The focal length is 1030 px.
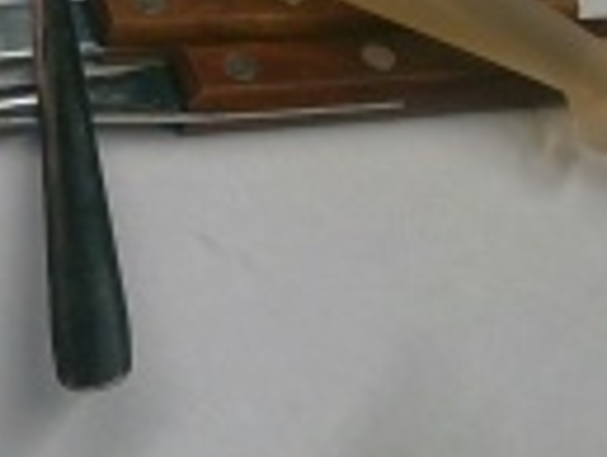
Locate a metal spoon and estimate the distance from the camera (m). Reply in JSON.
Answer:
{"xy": [58, 68], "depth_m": 0.165}

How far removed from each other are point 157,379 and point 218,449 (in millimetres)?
14

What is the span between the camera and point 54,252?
13.9 centimetres

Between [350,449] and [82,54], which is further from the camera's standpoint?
[82,54]

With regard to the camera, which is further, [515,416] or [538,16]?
[538,16]

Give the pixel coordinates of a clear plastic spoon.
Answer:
[515, 21]

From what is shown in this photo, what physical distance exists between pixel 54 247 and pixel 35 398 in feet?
0.069

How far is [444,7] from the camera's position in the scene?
18.7cm

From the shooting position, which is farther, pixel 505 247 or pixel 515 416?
pixel 505 247

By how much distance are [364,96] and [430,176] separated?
0.018 meters

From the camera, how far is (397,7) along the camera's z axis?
18.7 cm

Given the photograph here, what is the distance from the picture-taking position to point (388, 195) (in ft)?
0.597

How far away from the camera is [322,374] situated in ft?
0.507

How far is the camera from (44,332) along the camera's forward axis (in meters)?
0.144

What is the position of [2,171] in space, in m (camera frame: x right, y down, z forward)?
(-0.049, -0.009, 0.160)

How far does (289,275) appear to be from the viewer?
164 millimetres

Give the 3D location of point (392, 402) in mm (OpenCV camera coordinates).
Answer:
(12, 26, 155)

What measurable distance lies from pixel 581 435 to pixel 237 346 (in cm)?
5.3

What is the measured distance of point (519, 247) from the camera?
0.600ft
